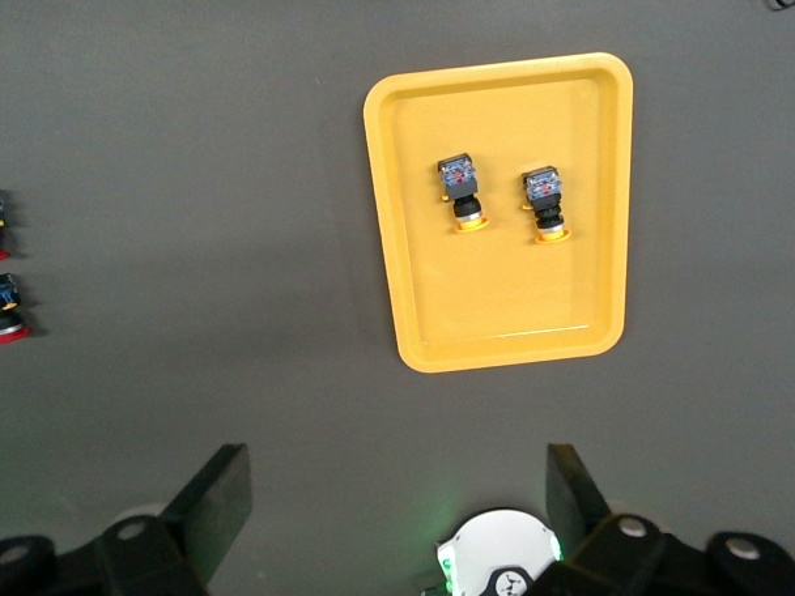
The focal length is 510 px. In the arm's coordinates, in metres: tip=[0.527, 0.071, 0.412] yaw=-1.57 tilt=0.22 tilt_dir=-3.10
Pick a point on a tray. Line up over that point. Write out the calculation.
Tray: at (492, 296)
Spot straight below the gripper: (404, 212)
Gap right in the image ~ 0.102 m
Gap up in the image ~ -0.103 m
Image right, in the arm's axes = (cos(yaw), sin(yaw)) = (cos(-1.57), sin(-1.57)) = (0.001, -1.000)
Image up, in the arm's axes = (-sin(yaw), cos(yaw)) = (1.000, 0.001)
Move = gap right * image right + gap up * image up = 0.102 * (0.001, -1.000) + (-0.103) * (1.000, 0.001) = (-0.103, -0.102) m
New position = tip + move = (0.527, 0.071) + (-0.103, -0.102) = (0.424, -0.031) m
Distance to move = sqrt((-0.103)**2 + (-0.102)**2) = 0.145 m
Lined up before the move (within 0.02 m)? 0.145 >= 0.02, so no
